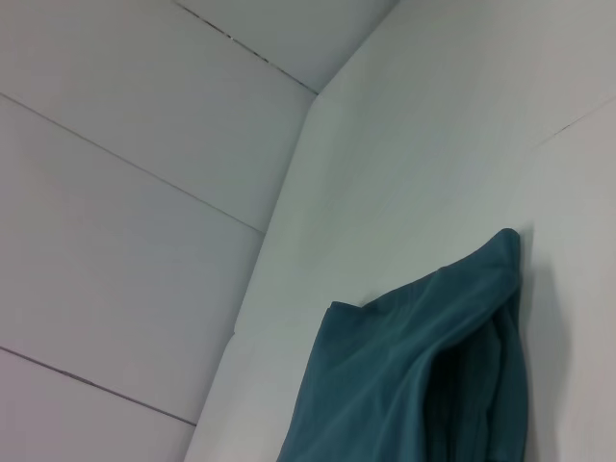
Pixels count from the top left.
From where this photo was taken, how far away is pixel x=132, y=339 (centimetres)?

95.5 centimetres

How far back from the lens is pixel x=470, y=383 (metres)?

0.393 metres

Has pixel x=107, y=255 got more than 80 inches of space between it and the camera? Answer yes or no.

No

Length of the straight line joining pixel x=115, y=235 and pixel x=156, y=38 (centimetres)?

40.9 centimetres

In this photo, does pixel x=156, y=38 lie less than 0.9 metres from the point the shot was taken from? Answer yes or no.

No

